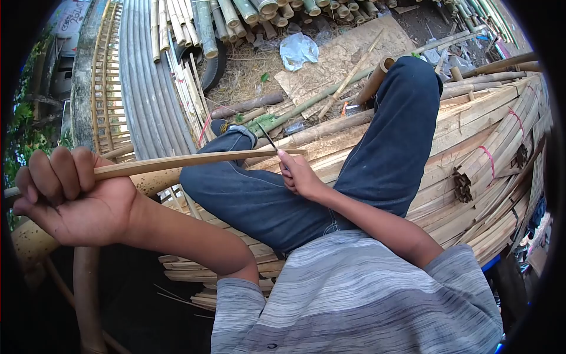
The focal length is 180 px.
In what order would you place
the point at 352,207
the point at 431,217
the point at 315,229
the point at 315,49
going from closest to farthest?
the point at 352,207, the point at 315,229, the point at 431,217, the point at 315,49

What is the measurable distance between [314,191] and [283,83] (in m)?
1.11

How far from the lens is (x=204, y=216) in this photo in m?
0.69

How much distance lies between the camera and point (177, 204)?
2.292ft

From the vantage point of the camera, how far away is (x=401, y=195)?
33.3cm

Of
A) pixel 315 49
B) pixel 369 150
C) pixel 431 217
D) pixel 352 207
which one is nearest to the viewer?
pixel 352 207

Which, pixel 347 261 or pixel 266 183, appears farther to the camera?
pixel 266 183

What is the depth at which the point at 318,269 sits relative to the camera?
28.5 cm

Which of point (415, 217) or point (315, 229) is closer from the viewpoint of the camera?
point (315, 229)

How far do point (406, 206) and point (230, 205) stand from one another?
432mm

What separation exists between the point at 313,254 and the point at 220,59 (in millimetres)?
1416

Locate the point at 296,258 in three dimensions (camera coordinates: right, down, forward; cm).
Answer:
(3.2, 17.9, 34.7)

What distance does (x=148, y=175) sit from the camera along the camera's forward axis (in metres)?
0.40

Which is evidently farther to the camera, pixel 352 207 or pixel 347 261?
pixel 352 207

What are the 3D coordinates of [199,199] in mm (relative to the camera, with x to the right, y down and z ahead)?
(-192, 64, 390)

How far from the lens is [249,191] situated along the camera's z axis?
424mm

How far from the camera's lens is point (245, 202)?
0.41 meters

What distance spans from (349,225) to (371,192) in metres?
0.09

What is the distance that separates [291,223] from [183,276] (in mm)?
989

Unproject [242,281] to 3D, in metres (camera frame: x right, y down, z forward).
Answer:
(-0.064, 0.185, 0.261)

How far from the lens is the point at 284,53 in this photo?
112.2cm

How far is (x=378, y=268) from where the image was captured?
0.20 meters

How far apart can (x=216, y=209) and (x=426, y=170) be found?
0.65m
